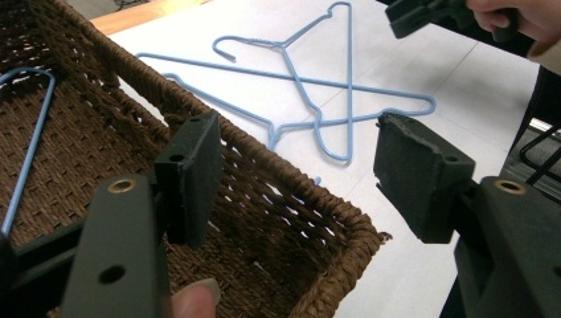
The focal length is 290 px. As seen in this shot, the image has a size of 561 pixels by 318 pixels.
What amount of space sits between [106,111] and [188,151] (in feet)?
0.83

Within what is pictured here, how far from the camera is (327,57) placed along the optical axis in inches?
16.59

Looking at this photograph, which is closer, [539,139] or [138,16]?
[138,16]

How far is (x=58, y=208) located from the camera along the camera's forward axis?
230mm

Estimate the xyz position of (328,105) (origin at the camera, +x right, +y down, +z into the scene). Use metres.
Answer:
(0.059, -0.066, 0.353)

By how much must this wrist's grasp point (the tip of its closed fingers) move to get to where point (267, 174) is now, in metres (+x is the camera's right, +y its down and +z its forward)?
(-0.011, 0.012, 0.037)

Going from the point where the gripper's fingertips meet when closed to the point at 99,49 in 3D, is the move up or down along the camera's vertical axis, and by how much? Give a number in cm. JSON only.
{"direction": "up", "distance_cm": 7.5}

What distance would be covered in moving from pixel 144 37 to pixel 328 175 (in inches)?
12.96

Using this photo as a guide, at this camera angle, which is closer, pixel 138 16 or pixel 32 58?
pixel 32 58

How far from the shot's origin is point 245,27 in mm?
452

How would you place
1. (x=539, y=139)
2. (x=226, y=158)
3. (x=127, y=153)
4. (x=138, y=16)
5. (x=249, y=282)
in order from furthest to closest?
(x=539, y=139)
(x=138, y=16)
(x=127, y=153)
(x=249, y=282)
(x=226, y=158)

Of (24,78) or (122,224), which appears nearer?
(122,224)

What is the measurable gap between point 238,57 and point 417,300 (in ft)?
1.14

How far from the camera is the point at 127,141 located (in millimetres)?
281

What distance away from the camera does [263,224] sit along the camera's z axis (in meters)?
0.17

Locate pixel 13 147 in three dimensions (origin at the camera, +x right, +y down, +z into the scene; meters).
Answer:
(-0.244, -0.011, 0.261)

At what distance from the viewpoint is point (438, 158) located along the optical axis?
7.9cm

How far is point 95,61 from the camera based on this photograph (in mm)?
226

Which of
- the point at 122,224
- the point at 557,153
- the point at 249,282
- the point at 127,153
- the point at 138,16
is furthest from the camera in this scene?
the point at 557,153

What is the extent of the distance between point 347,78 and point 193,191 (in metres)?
0.35

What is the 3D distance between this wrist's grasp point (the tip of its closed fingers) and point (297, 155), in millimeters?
189

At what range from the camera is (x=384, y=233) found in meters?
0.12

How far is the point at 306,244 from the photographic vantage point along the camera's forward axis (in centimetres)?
15.4

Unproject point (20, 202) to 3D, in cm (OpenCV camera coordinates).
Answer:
(-21.0, 3.4, 23.0)

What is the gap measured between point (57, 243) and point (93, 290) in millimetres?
29

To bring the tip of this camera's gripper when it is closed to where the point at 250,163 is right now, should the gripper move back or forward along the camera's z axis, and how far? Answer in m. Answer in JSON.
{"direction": "forward", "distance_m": 0.044}
